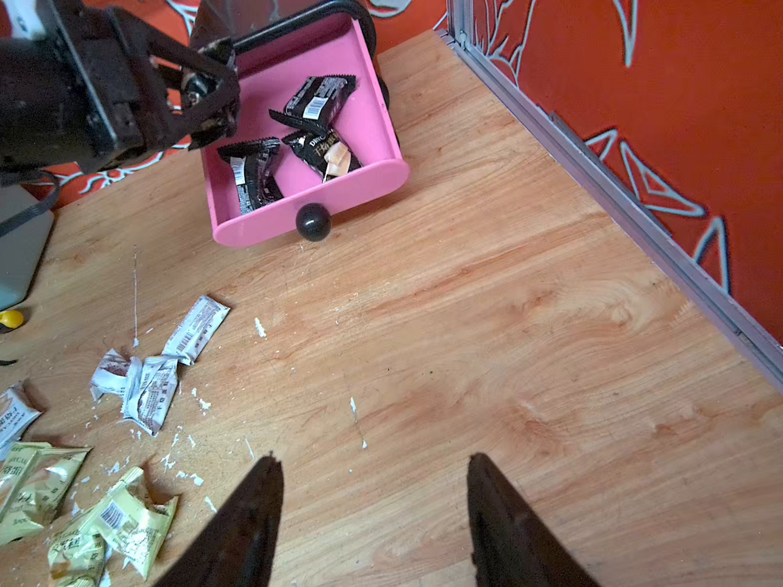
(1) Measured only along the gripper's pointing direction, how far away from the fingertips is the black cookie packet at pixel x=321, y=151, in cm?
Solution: 23.7 centimetres.
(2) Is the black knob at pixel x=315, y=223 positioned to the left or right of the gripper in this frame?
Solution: Left.
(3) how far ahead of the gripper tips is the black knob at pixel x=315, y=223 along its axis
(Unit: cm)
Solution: 20.1 centimetres.
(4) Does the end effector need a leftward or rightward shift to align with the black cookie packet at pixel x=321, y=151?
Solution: Left.
